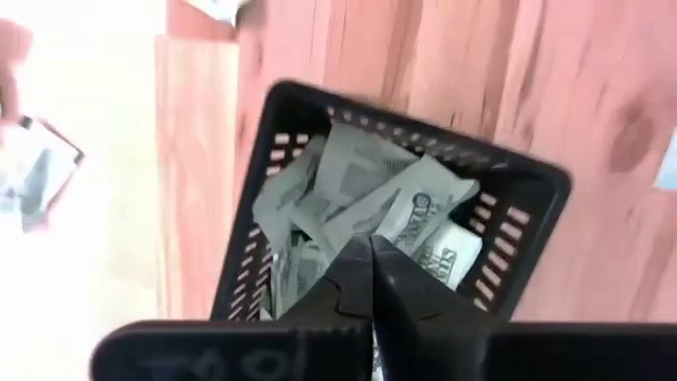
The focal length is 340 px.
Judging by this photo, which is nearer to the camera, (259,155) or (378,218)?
(259,155)

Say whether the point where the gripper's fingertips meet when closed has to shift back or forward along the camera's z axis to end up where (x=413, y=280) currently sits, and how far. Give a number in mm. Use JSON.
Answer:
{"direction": "back", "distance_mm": 35}

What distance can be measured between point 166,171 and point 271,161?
83mm

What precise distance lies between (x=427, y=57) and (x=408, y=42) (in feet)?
0.038

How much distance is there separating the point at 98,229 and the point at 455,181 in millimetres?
200

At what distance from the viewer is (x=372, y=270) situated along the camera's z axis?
0.278 feet

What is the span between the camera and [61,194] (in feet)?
0.645

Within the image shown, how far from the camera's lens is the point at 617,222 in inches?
6.78

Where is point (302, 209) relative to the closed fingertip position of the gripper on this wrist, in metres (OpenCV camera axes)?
(-0.028, -0.012, 0.052)

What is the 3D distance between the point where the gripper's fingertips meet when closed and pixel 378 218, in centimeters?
4.8

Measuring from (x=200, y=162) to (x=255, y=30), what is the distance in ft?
0.244

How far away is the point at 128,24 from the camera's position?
0.574ft

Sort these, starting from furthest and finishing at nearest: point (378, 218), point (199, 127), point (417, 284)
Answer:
point (199, 127) > point (378, 218) > point (417, 284)

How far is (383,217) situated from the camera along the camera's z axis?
0.512ft

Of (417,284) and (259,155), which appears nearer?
(417,284)

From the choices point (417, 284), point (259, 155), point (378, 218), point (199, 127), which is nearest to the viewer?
point (417, 284)

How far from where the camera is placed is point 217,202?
189mm

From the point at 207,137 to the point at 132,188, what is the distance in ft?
0.180

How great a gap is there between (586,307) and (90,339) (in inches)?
11.54

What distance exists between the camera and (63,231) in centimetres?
20.1

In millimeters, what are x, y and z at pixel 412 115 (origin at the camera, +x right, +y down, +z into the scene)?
(36, -39, 171)

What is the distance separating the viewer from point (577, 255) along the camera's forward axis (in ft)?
0.582

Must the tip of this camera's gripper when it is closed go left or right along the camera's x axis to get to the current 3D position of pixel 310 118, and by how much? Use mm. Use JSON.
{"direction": "left", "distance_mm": 23}

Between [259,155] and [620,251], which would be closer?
[259,155]

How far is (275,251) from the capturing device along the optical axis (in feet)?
0.528

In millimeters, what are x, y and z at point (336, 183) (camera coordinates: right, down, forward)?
(-2, -5, 160)

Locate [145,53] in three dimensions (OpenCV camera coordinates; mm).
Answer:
(-102, -73, 177)
